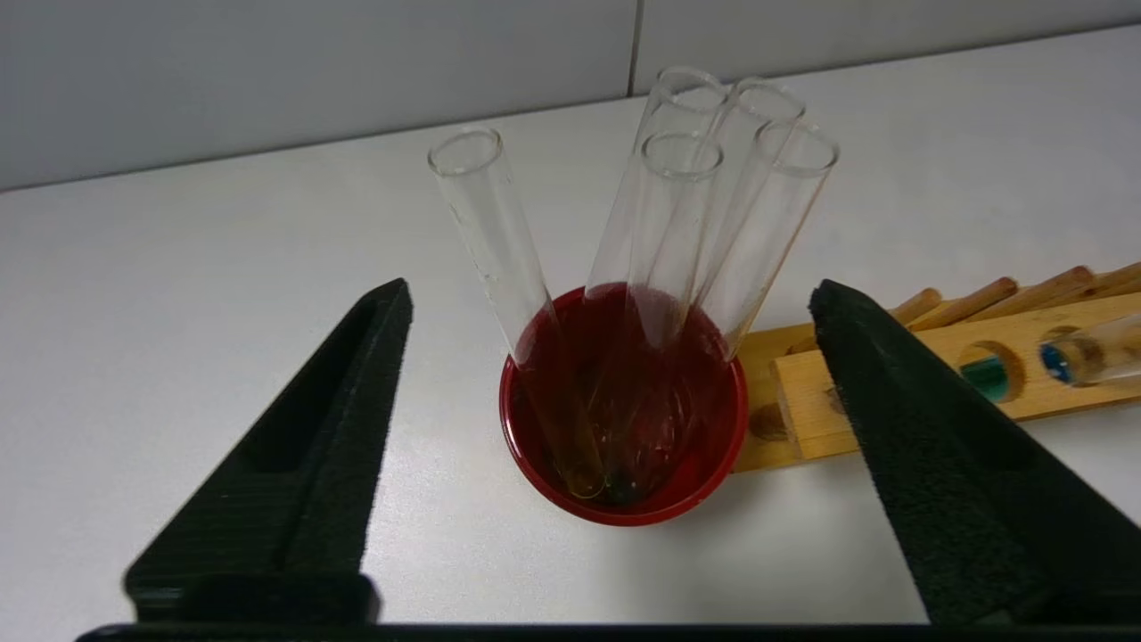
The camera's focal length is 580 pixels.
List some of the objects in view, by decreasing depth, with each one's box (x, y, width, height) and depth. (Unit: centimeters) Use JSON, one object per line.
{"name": "red cup", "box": [499, 288, 249, 238], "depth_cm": 19.4}
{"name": "wooden test tube rack", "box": [735, 263, 406, 209], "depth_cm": 18.7}
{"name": "clear glass test tube", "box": [1039, 314, 102, 72], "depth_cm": 18.6}

